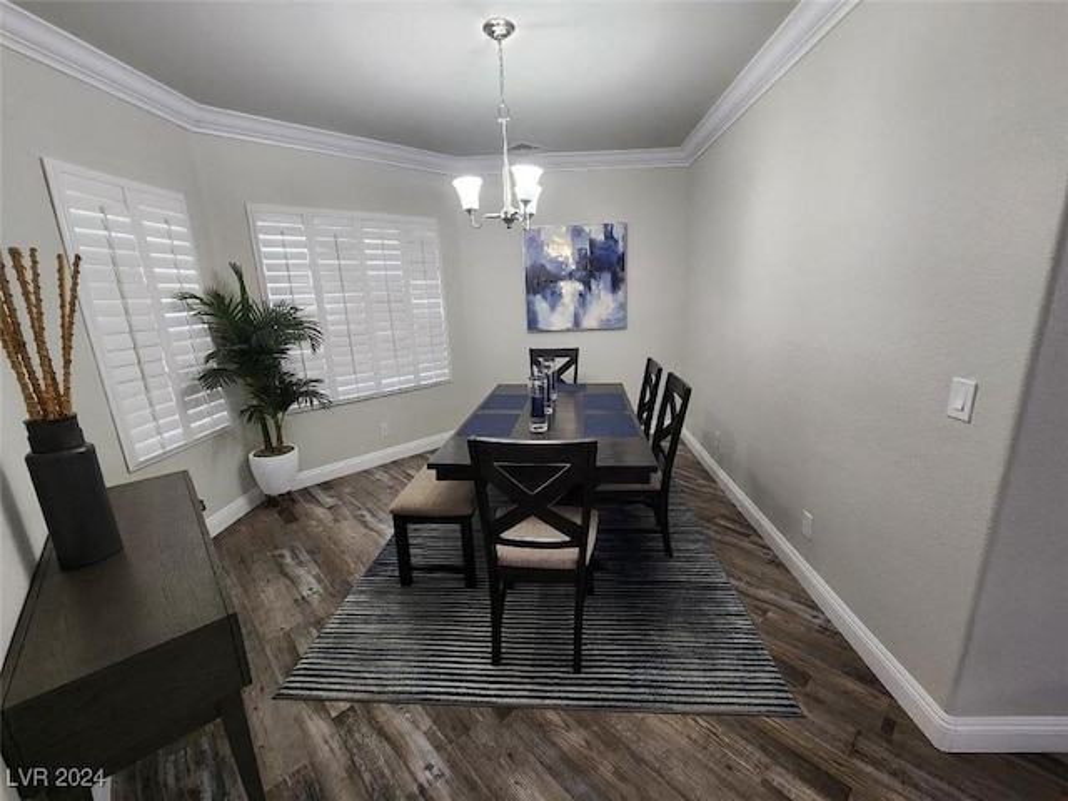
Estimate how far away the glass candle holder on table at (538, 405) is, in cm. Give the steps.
Edges: (538, 368), (538, 434)
Real span ≈ 35.8 cm
Span in pixels = 434 − 368 = 66 px
Focal length ≈ 440 px
Depth = focal length × real span ÷ span in pixels = 440 × 35.8 ÷ 66 = 238.7 cm
